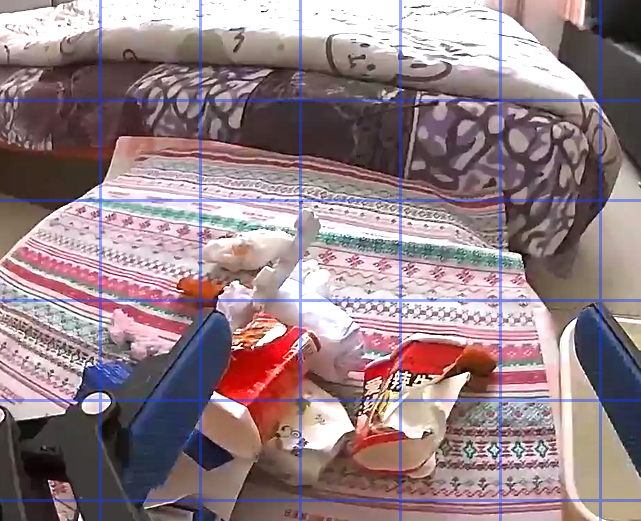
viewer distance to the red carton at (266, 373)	256 millimeters
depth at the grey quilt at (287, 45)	680 millimeters
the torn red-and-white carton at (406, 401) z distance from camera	261 millimeters
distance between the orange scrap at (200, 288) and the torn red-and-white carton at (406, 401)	229 millimeters
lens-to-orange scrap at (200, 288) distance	405 millimeters
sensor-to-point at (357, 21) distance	782 millimeters
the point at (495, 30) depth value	984 millimeters
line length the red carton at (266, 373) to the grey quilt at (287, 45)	608 millimeters
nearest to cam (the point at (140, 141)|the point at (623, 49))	the point at (140, 141)
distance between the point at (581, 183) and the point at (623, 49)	1098 millimeters
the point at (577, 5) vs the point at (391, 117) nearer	the point at (391, 117)
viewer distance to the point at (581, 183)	561 millimeters
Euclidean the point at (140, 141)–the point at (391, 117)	439 millimeters
